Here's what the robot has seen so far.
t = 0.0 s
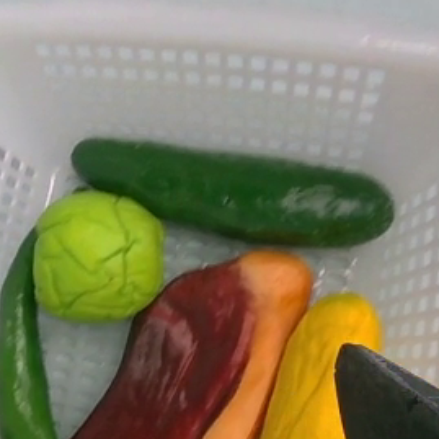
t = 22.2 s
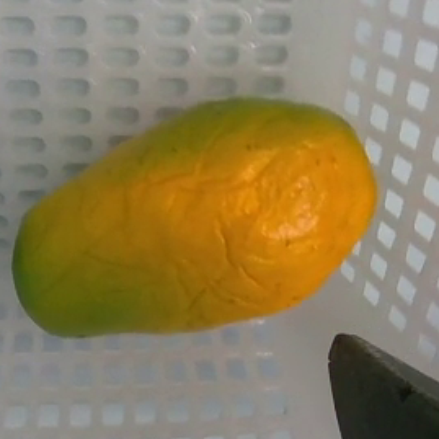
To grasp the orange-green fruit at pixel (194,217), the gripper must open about 2.3 inches.
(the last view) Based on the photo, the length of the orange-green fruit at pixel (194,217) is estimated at 4.3 inches.
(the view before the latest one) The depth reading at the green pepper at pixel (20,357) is 13.0 inches.
